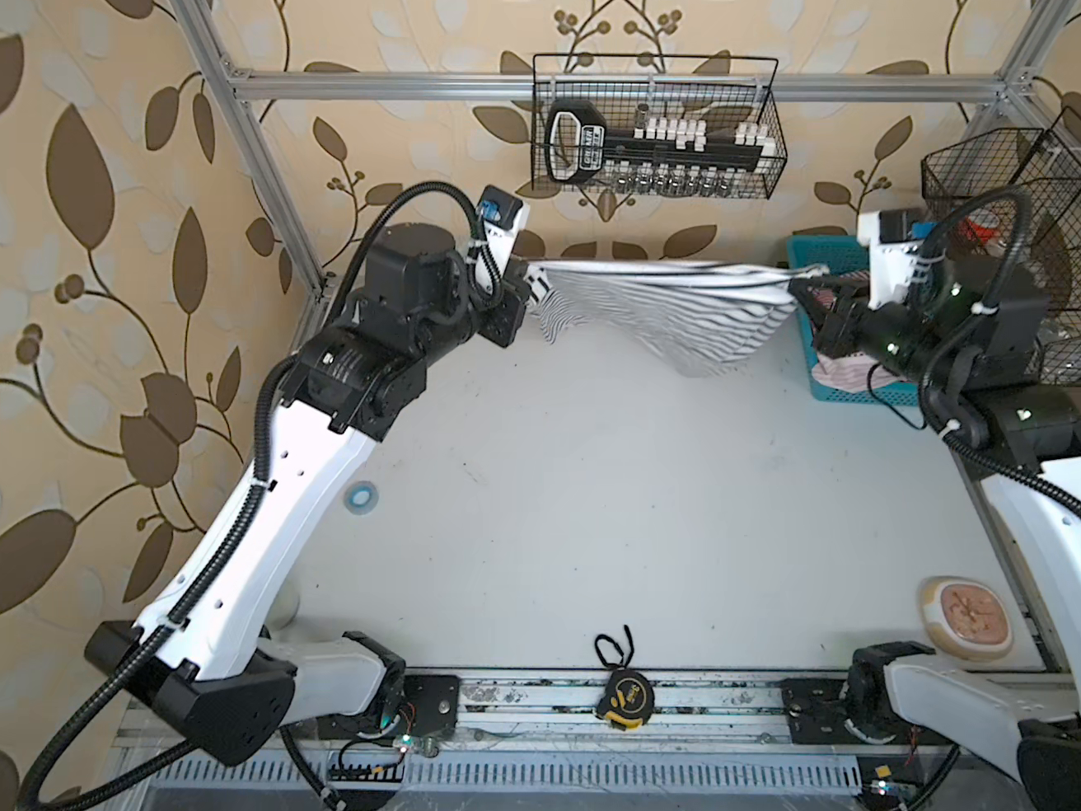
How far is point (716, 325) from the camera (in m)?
0.746
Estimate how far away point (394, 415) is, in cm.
45.7
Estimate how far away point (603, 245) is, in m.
1.211
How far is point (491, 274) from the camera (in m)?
0.530
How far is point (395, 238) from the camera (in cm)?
46.6
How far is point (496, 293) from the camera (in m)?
0.534
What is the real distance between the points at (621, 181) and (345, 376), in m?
0.577
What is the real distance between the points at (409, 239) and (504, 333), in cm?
15.1
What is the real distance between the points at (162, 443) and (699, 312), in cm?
74.1
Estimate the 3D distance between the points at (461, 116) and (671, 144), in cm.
36.0
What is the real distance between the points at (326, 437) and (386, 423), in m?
0.049
